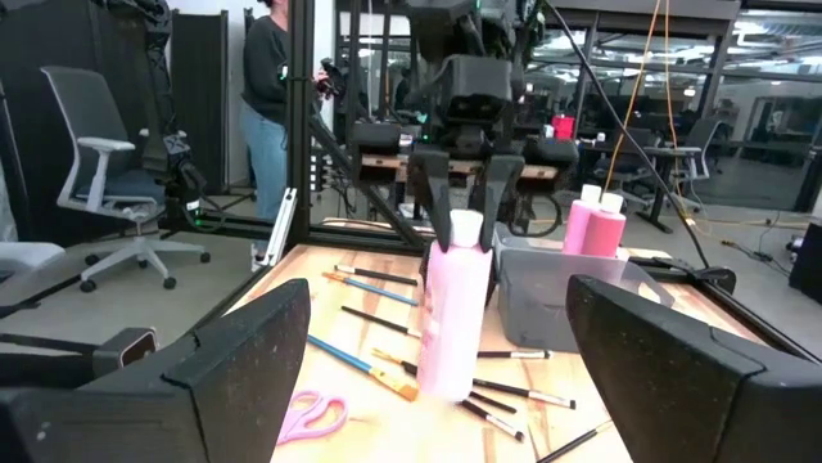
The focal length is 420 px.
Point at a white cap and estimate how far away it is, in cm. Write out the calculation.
Pixel: (466, 219)
Edge pixels: (466, 210), (466, 247)
Size in pixels = 247 - 210 = 37 px
Real size: about 2.8 cm
Distance = focal length * real size / size in pixels = 420 * 2.8 / 37 = 31.8 cm
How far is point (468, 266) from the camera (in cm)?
31.9
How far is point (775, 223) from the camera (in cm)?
404.4
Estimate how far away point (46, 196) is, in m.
2.426
